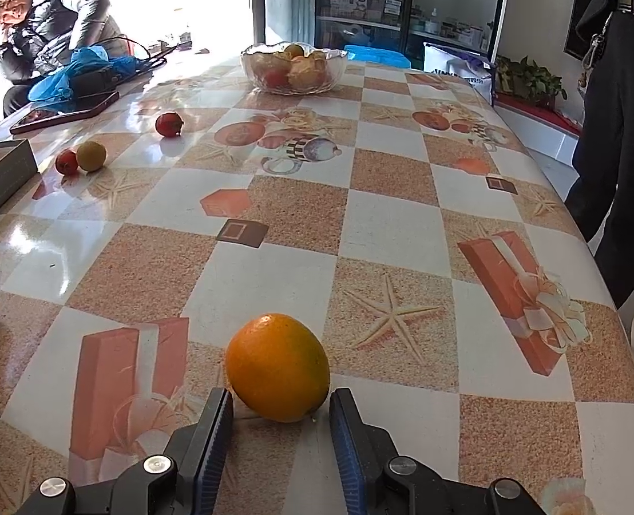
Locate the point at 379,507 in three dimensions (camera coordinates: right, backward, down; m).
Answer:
(0.015, -0.061, 0.052)

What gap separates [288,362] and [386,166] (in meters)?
0.194

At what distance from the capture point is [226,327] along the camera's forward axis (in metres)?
0.144

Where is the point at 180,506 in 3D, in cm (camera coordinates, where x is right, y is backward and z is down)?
(-2.8, -5.6, 5.1)

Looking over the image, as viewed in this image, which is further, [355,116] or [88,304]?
[355,116]

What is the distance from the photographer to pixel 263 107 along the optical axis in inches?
13.20

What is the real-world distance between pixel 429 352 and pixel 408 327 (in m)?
0.015

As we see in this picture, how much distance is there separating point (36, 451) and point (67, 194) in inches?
7.60

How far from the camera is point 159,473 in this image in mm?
61

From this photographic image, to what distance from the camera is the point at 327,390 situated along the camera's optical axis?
0.353 ft

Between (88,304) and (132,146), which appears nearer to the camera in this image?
(88,304)

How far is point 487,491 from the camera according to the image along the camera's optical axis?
0.208 ft

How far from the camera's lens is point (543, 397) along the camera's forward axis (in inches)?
5.02

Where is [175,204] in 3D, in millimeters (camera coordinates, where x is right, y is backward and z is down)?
(-86, -205, -35)

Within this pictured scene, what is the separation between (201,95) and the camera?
1.195 ft

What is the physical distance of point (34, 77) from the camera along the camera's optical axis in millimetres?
1045

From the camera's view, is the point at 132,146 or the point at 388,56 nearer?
the point at 132,146

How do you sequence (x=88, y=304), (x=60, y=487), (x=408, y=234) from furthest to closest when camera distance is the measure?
(x=408, y=234)
(x=88, y=304)
(x=60, y=487)

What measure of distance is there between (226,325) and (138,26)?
1.827 metres

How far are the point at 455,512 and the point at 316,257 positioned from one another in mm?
136

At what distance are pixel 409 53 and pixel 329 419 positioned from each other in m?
1.877

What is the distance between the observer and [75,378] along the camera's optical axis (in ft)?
0.383

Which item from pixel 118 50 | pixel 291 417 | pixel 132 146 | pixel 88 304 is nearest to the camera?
pixel 291 417
